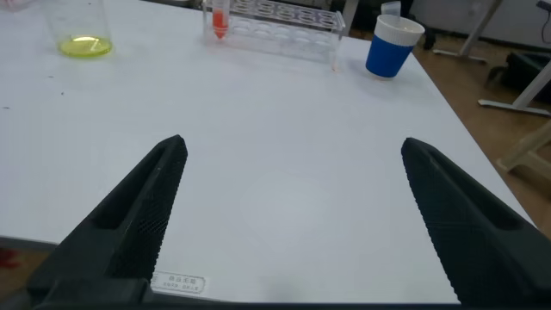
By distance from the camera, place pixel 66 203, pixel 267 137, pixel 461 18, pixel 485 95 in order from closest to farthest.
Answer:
pixel 66 203 < pixel 267 137 < pixel 485 95 < pixel 461 18

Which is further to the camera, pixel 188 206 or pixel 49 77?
pixel 49 77

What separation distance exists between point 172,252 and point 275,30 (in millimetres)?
425

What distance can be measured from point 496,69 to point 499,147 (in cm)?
134.2

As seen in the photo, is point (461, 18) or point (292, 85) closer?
point (292, 85)

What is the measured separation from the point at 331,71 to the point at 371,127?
0.16 meters

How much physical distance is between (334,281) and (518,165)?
1.92m

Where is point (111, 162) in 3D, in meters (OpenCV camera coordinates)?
(-0.165, 0.004, 0.283)

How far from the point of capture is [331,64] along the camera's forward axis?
0.52m

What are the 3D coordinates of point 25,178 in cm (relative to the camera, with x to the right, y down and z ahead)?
(-22.8, 1.9, 25.5)

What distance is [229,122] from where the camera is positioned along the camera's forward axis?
14.09 inches

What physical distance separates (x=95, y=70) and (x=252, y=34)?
258mm

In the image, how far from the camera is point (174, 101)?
37.1 cm

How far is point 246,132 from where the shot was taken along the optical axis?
0.35m

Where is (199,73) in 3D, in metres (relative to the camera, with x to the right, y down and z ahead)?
(-0.114, -0.130, 0.431)

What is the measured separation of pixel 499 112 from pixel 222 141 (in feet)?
8.13

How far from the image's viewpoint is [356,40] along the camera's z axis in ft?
2.05

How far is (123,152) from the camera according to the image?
11.61 inches

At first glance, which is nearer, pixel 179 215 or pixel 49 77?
pixel 179 215

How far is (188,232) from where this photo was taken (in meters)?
0.24

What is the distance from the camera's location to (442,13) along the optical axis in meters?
3.15

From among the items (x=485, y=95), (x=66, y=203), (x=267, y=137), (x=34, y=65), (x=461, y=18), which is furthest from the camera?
(x=461, y=18)

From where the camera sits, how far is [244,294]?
0.21 meters
